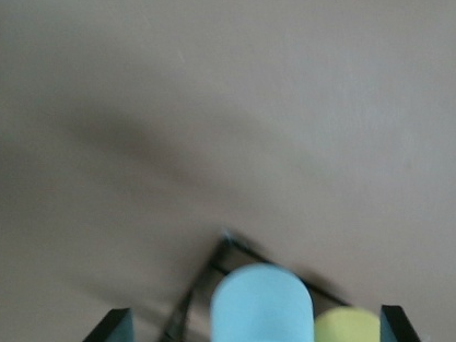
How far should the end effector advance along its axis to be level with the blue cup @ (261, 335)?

about 7.7 centimetres

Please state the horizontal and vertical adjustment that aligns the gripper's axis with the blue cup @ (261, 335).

left 0.4 centimetres, down 4.9 centimetres

